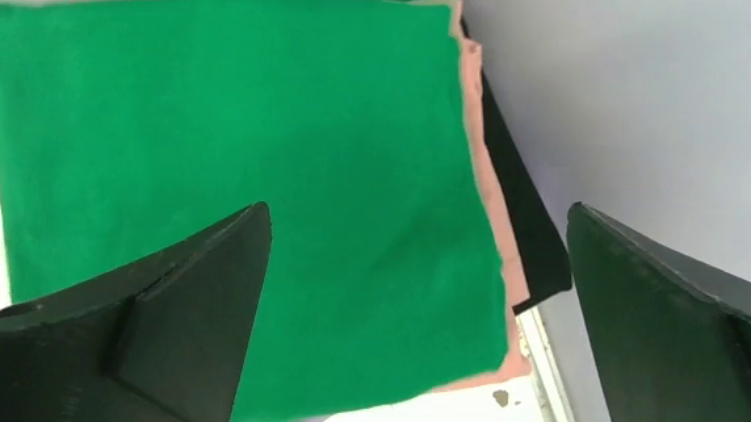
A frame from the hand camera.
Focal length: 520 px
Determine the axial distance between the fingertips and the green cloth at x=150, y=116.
84 mm

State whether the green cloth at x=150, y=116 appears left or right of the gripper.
Left

